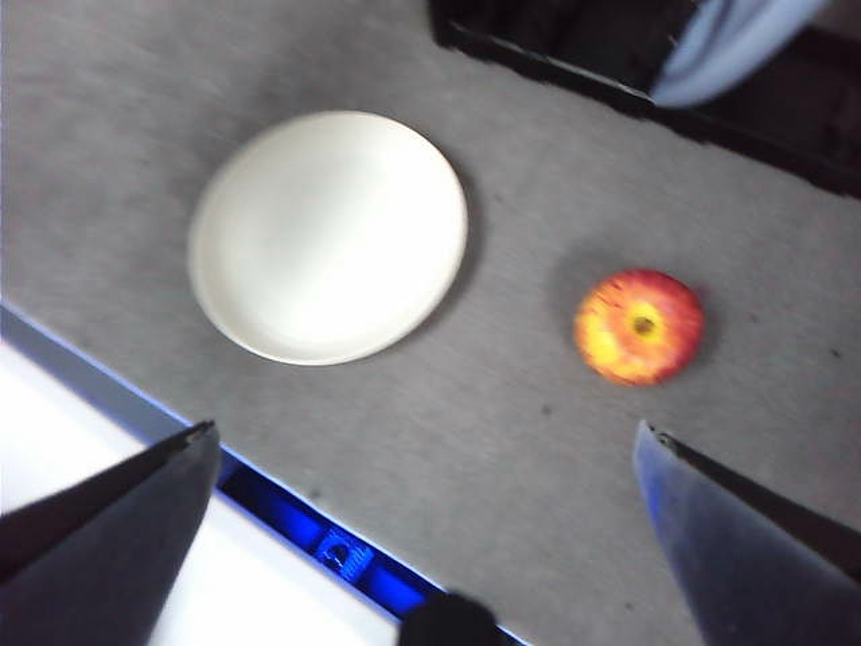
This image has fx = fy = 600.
With the red-and-yellow apple as the goal, is the required motion of the yellow plate at pixel (x=330, y=236) to the left or to the right in the image?
Answer: right
Does the gripper undershoot the red-and-yellow apple with its fingertips when it advances 400 millimetres in its pointing direction?
Answer: no
